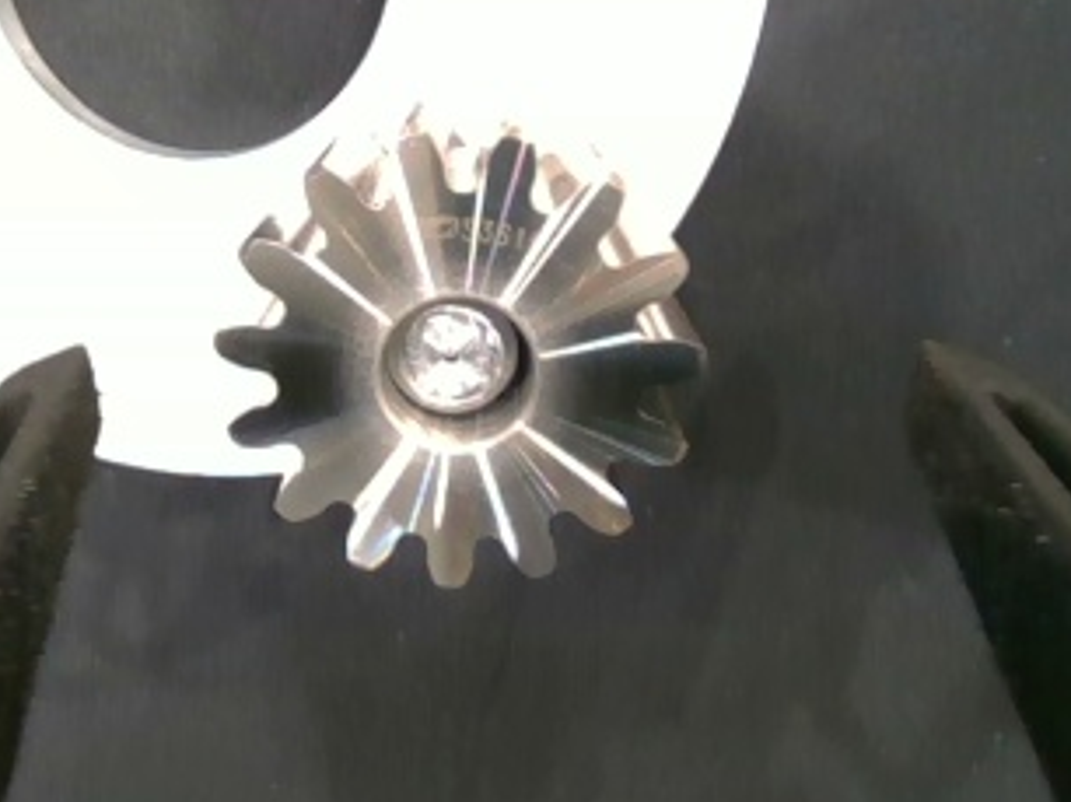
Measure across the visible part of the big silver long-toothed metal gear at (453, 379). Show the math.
True size ≈ 4.1 cm
Edges: (420, 536), (507, 135)
Size in pixels = √((507 − 420)² + (536 − 135)²) = 410 px
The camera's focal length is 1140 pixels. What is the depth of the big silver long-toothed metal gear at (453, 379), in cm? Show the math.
Distance = focal length × true size / size in pixels = 1140 × 4.1 / 410 = 11.4 cm
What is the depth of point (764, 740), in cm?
17.7
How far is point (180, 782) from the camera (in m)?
0.192
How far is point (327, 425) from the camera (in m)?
0.116
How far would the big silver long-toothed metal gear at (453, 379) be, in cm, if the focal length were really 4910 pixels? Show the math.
Distance = focal length × true size / size in pixels = 4910 × 4.1 / 410 = 49.1 cm
